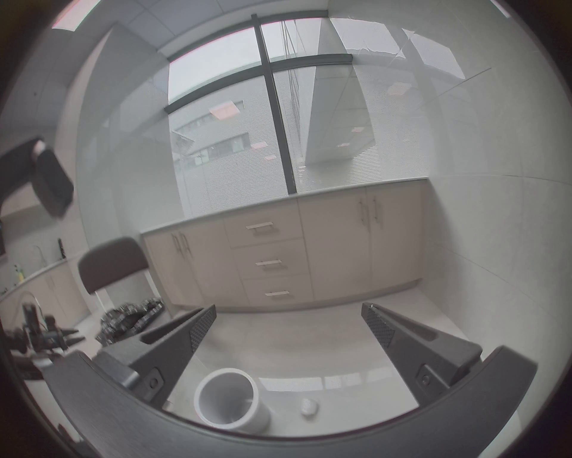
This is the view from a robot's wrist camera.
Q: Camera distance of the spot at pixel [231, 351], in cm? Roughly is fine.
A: 76cm
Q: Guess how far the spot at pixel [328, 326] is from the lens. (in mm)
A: 837mm
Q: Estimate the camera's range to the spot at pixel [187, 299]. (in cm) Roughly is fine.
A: 107cm
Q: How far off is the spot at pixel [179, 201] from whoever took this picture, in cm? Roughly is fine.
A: 144cm
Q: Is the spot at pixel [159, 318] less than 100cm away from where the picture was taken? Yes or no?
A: yes
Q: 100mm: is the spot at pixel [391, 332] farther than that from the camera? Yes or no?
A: no
